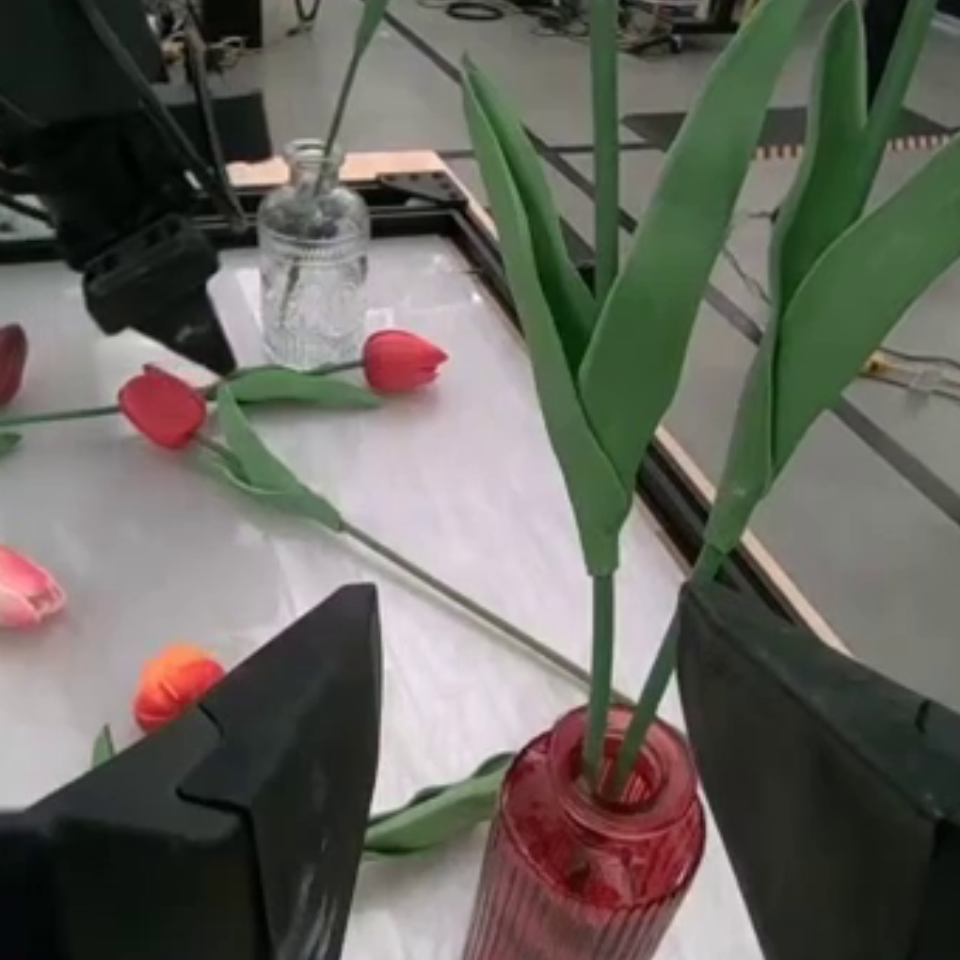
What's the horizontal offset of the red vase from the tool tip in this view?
1.9 centimetres to the right.
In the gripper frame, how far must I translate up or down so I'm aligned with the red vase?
9.8 centimetres down.
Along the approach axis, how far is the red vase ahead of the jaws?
About 6.5 centimetres.
